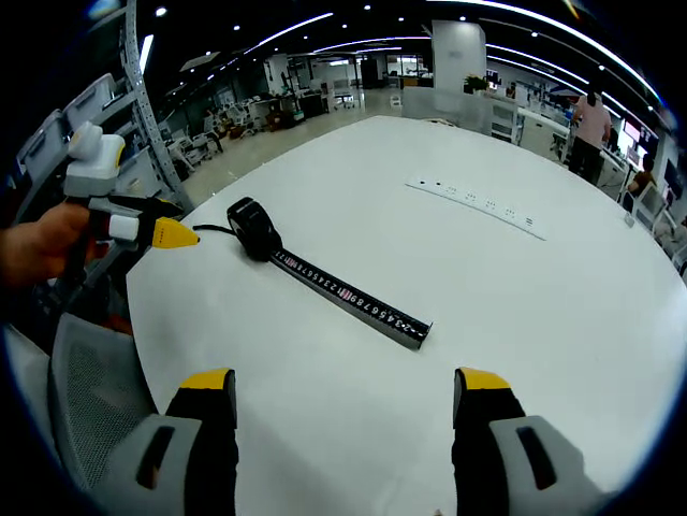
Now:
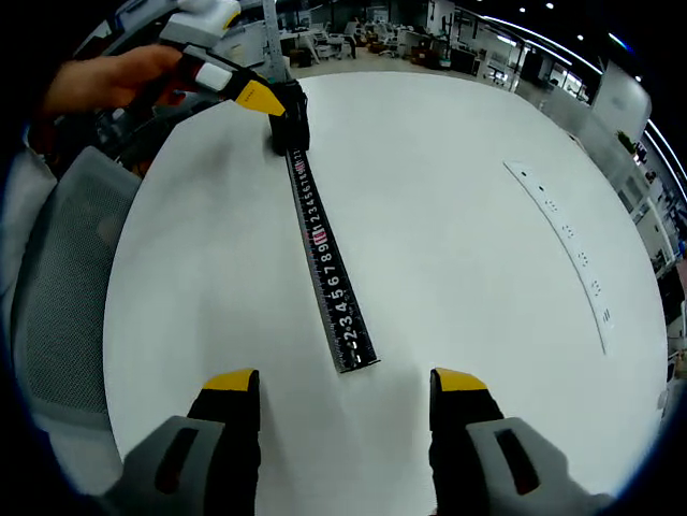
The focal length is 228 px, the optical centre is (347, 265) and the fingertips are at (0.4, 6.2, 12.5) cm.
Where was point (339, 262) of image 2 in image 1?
[371, 299]
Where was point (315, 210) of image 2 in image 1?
[328, 282]
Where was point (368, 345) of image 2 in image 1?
[420, 324]
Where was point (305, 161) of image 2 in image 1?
[292, 256]
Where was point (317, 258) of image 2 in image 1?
[355, 305]
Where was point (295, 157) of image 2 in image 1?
[280, 257]
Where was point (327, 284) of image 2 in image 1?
[373, 313]
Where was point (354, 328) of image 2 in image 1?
[406, 322]
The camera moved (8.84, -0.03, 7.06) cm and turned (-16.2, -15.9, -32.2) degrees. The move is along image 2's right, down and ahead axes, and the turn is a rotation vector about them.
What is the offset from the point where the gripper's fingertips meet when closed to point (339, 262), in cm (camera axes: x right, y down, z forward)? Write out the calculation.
Match in image 1: (371, 299)
Lens distortion: small
With the camera's turn undone = (371, 299) rotated by (16.2, 15.9, 32.2) degrees = (430, 263)
Disparity in x = 430 - 339 = 91 px
Pixels from centre = 430 - 347 = 83 px
Depth = (focal length * move right - pixels from centre * move ahead) / disparity = (228 * 8.84 - 83 * 7.06) / 91 = (2015.52 - 585.98) / 91 = 1429.54 / 91 = 15.7 cm
Right of the camera = (x - centre x) * depth / focal length = (339 - 347) * 15.7 / 228 = -0.6 cm
Down from the camera = (y - centre y) * depth / focal length = (262 - 265) * 15.7 / 228 = -0.2 cm
From the fingertips = (right, down, depth) - fingertips = (-0.6, -0.2, 15.7) - (0.4, 6.2, 12.5) = (-1.0, -6.4, 3.2) cm
Is that point where the fingertips would close? no
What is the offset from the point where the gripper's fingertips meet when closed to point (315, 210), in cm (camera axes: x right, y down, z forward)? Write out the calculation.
Match in image 1: (328, 282)
Lens distortion: small
With the camera's turn undone = (328, 282) rotated by (16.2, 15.9, 32.2) degrees = (401, 224)
Disparity in x = 401 - 315 = 86 px
Pixels from centre = 401 - 347 = 54 px
Depth = (focal length * move right - pixels from centre * move ahead) / disparity = (228 * 8.84 - 54 * 7.06) / 86 = (2015.52 - 381.24) / 86 = 1634.28 / 86 = 19.0 cm
Right of the camera ≈ -2.8 cm
Down from the camera ≈ -4.8 cm
From the fingertips = (right, down, depth) - fingertips = (-2.8, -4.8, 19.0) - (0.4, 6.2, 12.5) = (-3.2, -11.0, 6.5) cm
Is that point where the fingertips would close? no
